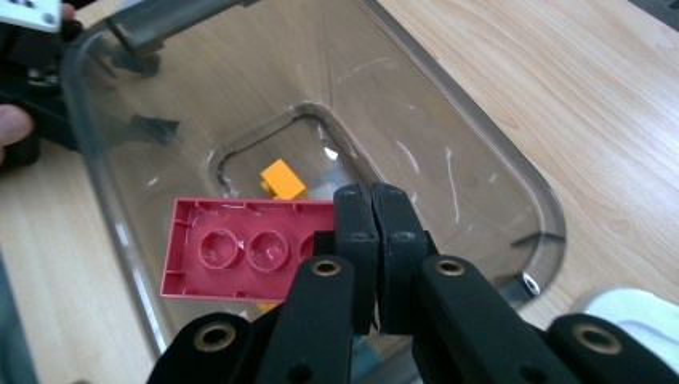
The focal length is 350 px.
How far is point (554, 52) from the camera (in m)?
0.318
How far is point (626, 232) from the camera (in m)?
0.254
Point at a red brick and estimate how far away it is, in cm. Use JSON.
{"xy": [242, 258], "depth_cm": 10.9}
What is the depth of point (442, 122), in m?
0.174
